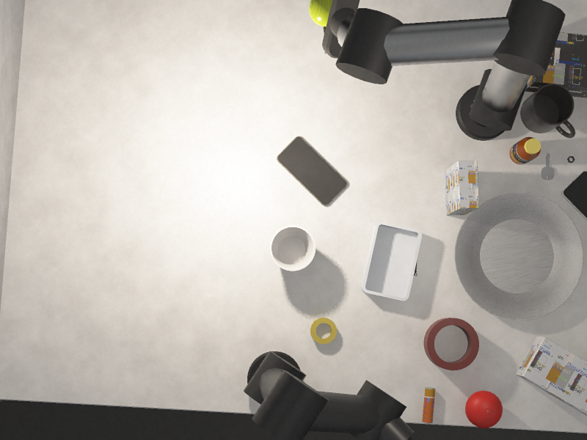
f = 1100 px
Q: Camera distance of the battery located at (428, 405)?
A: 2.22 m
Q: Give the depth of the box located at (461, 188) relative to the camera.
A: 2.11 m
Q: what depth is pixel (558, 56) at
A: 2.21 m
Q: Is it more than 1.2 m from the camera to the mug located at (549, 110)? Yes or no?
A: yes
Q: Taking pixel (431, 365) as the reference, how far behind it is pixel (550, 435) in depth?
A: 0.78 m
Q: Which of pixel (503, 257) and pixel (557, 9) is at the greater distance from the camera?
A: pixel (503, 257)
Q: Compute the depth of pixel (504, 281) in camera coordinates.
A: 2.26 m
